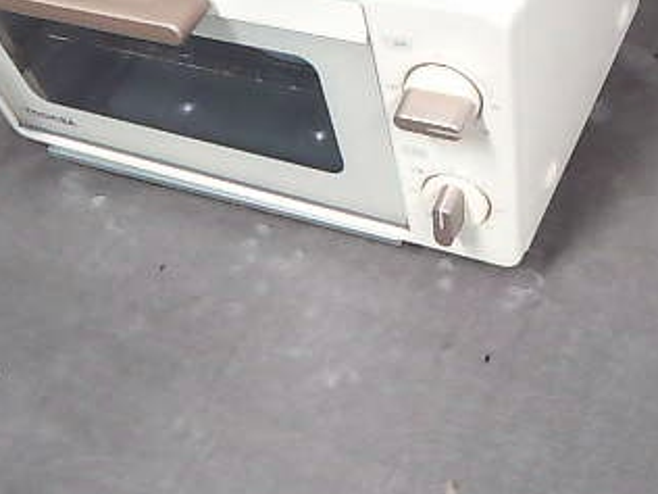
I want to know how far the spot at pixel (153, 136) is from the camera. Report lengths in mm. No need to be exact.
583 millimetres

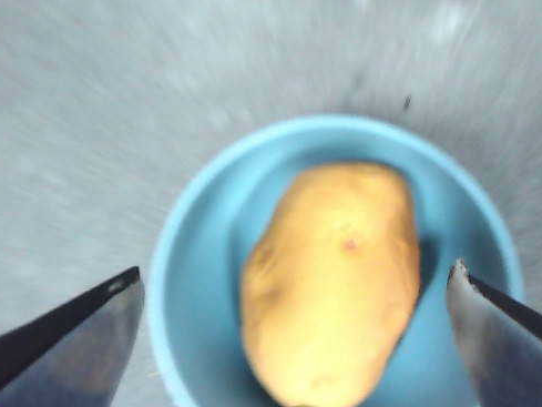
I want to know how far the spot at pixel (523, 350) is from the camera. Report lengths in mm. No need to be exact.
96 millimetres

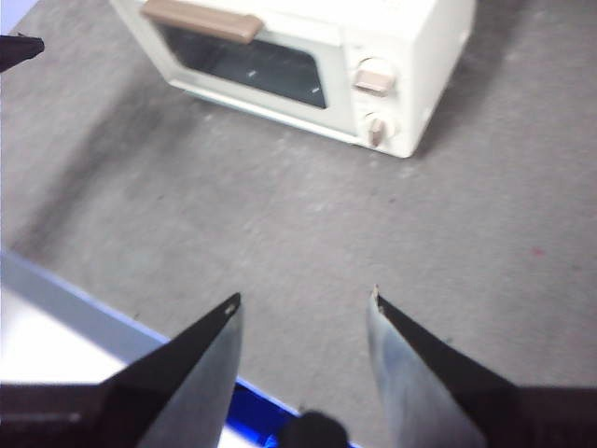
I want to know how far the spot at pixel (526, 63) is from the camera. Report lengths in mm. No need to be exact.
541 millimetres

